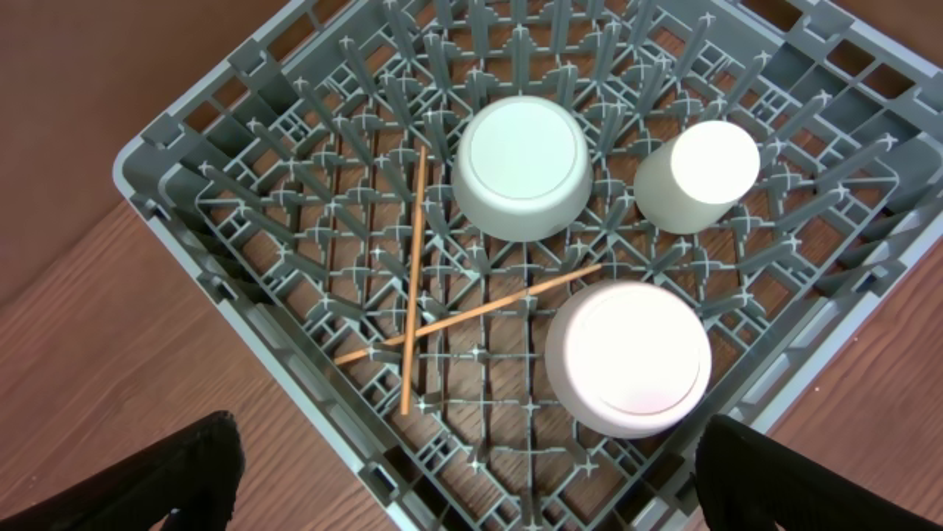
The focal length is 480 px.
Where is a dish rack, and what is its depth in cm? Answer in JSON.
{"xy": [263, 176], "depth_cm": 46.6}
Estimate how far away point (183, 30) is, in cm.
42.4
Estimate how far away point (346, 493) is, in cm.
40.9
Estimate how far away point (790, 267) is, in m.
0.41
